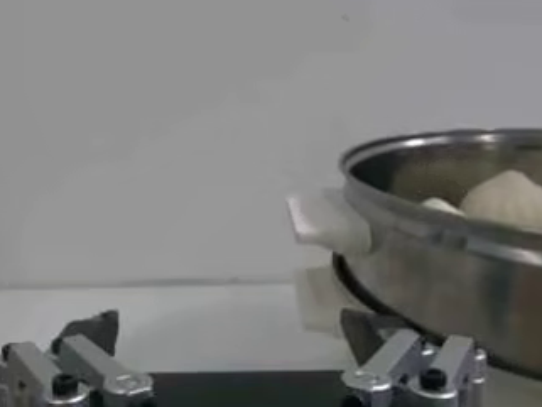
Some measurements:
**Question:** Estimate the depth separation of the spot at pixel [390, 66] relative to the spot at pixel [522, 343]. Spell it out.
**Answer:** Fifteen inches

**Question:** What's the distance to the spot at pixel [292, 181] from the camera position? Spell it out.
**Answer:** Twenty-seven inches

**Question:** When you look at this picture and think about how far things are from the camera, which would you say is nearer, the spot at pixel [394, 238] or the spot at pixel [32, 154]?
**Answer:** The spot at pixel [394, 238]

**Question:** distance from camera to the spot at pixel [22, 272]? Spell it out.
**Answer:** Twenty-seven inches

**Question:** Compute the depth of the spot at pixel [200, 233] in camera coordinates. Spell it out.
**Answer:** Twenty-seven inches

**Question:** Not the pixel distance, the real one: how far is the spot at pixel [22, 272] from the spot at pixel [390, 66]? Spell it out.
**Answer:** Twenty inches

